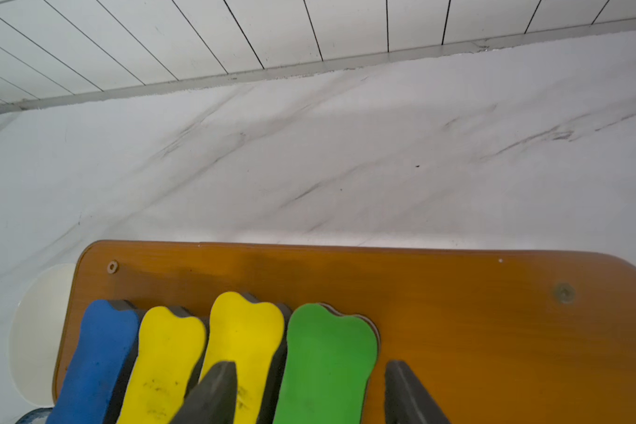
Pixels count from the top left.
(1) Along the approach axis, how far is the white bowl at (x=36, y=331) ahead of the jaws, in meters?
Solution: about 0.169 m
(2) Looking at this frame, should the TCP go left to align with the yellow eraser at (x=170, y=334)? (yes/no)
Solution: yes
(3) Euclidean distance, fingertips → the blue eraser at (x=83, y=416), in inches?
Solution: about 5.4 in
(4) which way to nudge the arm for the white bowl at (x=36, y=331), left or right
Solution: left
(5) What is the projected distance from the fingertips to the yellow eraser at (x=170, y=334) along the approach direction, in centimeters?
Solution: about 4.7 cm
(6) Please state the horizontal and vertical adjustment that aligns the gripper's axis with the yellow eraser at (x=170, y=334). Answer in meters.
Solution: left: 0.069 m; down: 0.036 m
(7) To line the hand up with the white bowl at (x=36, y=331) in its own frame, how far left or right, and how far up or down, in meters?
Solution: left: 0.284 m; down: 0.170 m
